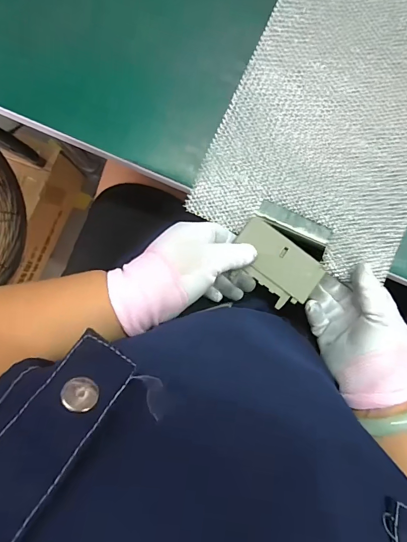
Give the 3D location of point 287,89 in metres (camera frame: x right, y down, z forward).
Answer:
(0.080, -0.171, 0.350)

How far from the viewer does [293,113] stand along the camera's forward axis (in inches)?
13.79

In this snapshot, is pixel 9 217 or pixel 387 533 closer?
pixel 387 533

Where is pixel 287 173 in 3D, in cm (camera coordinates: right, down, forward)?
(8.0, -9.3, 35.1)

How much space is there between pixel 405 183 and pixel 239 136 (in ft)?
0.541

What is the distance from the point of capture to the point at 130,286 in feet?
0.975

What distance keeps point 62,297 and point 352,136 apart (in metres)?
0.295

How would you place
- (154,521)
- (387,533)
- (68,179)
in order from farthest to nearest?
1. (68,179)
2. (387,533)
3. (154,521)

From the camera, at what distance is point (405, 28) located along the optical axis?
353 millimetres

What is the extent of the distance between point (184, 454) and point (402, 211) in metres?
0.301

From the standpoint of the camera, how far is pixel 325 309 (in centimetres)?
35.7

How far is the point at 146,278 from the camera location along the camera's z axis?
0.304 meters

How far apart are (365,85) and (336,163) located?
84 mm

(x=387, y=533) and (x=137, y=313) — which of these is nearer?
(x=387, y=533)

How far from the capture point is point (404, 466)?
28.6 cm

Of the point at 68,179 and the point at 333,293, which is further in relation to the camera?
the point at 68,179

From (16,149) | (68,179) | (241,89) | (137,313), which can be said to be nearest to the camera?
(137,313)

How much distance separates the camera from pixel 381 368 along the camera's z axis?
29.7 cm

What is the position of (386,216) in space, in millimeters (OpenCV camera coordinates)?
(176, -52, 347)

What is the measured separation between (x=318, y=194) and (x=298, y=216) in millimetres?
29

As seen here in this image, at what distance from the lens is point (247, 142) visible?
0.349 m

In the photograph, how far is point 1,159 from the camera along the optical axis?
0.759m

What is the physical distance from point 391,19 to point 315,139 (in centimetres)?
14.2
